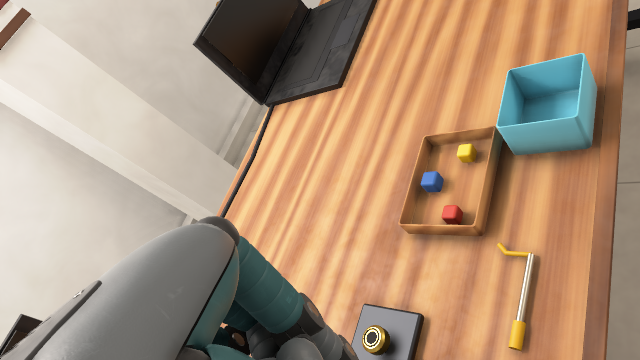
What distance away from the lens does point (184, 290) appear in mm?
102

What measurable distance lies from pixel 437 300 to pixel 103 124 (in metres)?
1.953

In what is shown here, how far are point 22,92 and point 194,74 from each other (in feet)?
4.239

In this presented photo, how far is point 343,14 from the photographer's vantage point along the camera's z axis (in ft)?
5.140

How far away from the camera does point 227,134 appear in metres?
3.261

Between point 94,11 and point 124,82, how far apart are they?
43.8 centimetres

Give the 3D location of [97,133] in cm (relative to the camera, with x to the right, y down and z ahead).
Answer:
(-108.9, -22.8, 213.9)

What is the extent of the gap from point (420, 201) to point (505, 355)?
342 millimetres

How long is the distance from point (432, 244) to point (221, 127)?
262.2 cm

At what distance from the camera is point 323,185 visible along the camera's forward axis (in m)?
1.146

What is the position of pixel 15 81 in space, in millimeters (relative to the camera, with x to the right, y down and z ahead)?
(-1330, -430, 1908)

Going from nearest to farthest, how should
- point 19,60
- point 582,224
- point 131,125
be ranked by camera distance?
1. point 582,224
2. point 19,60
3. point 131,125

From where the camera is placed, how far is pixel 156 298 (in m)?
0.096

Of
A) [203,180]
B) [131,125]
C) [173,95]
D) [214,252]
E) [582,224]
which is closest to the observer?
[214,252]

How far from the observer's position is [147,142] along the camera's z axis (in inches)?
91.20

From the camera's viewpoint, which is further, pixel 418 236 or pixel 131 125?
pixel 131 125

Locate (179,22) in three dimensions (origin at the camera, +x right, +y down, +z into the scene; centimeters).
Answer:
(-97.4, -109.2, 303.0)

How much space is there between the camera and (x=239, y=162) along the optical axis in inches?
123.63

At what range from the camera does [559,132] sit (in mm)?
727

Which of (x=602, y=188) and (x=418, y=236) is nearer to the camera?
(x=602, y=188)

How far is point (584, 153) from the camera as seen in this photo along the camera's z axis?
74.1cm

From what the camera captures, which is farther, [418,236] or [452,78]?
[452,78]

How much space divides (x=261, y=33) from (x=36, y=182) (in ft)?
5.334
